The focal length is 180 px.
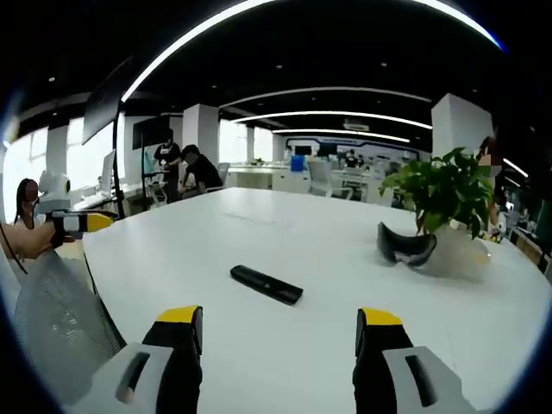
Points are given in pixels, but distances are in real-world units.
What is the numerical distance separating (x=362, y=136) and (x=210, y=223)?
581.4cm

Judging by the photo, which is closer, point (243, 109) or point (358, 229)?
point (358, 229)

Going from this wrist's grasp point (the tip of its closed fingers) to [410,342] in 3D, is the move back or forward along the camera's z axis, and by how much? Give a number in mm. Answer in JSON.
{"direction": "back", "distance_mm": 73}

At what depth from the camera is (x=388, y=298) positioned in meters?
0.276

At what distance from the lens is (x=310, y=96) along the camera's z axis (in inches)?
131.73

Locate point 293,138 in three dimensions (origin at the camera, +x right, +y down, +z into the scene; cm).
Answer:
(55.0, -271.3, 553.7)

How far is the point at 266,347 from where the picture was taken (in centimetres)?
20.2

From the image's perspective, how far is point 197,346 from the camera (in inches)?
2.92

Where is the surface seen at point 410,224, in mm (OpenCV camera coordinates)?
(617, 17, 674)

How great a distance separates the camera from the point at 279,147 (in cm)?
560.8

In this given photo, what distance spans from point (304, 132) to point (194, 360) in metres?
6.161

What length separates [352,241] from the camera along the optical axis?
0.519 metres

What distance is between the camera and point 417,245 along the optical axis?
373mm

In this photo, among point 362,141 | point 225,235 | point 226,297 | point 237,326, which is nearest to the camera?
point 237,326

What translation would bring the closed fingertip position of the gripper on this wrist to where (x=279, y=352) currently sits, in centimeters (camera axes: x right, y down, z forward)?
(-0.7, 11.8, 6.7)

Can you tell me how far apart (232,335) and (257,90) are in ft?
13.308

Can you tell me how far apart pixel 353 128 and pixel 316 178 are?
3.904 meters

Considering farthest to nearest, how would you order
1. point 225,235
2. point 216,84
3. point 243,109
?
point 243,109 > point 216,84 > point 225,235

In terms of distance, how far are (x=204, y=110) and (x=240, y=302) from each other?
431.6 centimetres

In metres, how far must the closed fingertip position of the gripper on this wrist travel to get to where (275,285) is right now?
0.195

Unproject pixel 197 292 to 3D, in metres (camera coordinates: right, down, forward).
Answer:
(-0.149, 0.134, 0.298)

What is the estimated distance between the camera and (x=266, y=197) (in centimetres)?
105.7

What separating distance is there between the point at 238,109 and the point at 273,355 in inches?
210.11

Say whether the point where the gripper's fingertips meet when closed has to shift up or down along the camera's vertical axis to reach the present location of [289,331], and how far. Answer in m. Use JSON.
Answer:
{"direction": "down", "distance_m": 0.106}

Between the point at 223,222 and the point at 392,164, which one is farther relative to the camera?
the point at 392,164

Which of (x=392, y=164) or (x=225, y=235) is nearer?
(x=225, y=235)

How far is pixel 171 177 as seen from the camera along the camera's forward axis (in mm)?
2314
